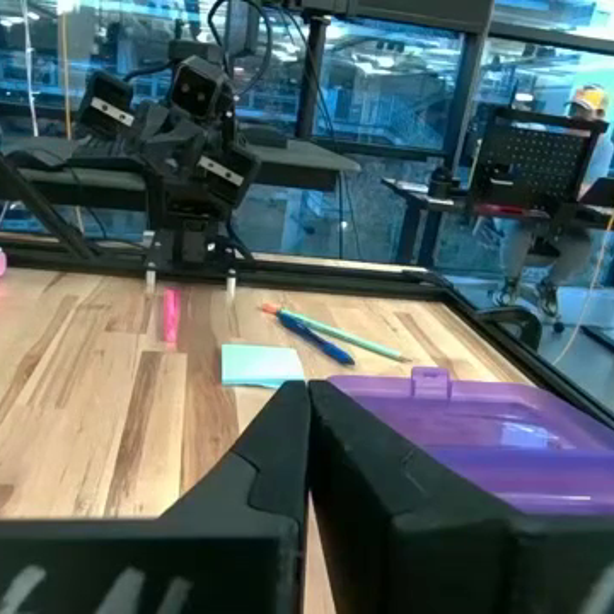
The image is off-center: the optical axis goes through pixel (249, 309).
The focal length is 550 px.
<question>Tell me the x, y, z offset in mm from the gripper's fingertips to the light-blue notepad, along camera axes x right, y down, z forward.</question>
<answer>(-11, 38, 416)</answer>
